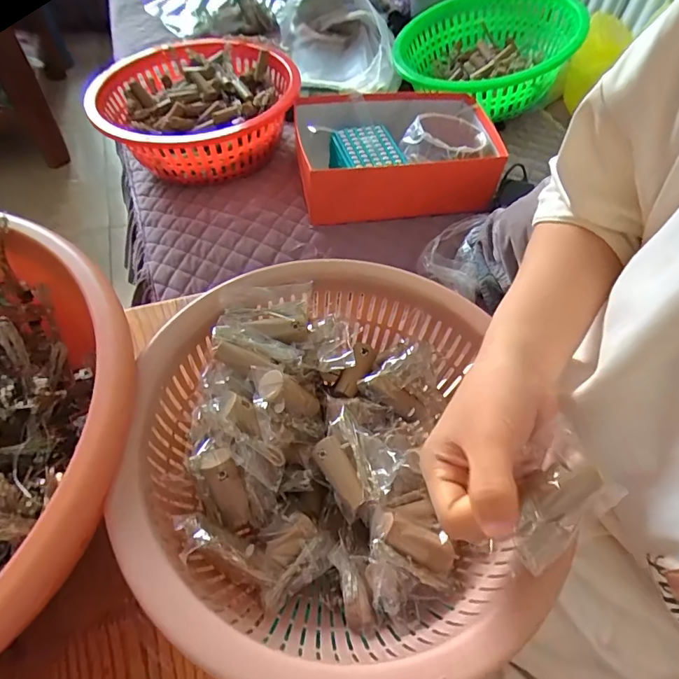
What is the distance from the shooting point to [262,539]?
294 mm

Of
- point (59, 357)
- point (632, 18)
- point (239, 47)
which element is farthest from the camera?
point (632, 18)

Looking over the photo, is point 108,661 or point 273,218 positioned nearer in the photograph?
point 108,661

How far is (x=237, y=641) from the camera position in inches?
8.19

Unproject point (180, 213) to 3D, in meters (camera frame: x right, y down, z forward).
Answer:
(-0.249, -0.198, 0.688)

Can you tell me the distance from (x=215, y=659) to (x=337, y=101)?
2.488 ft

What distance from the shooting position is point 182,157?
643mm

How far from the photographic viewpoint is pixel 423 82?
78.8 centimetres

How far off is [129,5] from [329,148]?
30.17 inches

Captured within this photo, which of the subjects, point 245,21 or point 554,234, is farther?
point 245,21

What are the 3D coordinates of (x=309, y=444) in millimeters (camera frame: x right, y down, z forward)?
(-22, 77, 320)

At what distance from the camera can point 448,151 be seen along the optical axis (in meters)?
0.64

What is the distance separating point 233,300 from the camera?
0.34m

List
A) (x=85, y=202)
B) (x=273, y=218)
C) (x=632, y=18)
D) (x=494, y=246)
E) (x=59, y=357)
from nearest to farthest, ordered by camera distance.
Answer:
(x=59, y=357) < (x=494, y=246) < (x=273, y=218) < (x=632, y=18) < (x=85, y=202)

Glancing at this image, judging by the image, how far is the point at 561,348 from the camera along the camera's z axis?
0.889 ft

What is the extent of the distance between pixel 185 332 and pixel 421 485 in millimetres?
202

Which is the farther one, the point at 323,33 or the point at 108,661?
the point at 323,33

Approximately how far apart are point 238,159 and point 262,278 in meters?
0.42

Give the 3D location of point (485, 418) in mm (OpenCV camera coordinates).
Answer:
(73, 39, 219)

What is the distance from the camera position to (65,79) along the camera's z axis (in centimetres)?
168.3

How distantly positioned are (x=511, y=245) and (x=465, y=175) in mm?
189

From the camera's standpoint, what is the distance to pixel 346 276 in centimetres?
36.6

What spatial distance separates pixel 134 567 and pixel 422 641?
0.524 ft
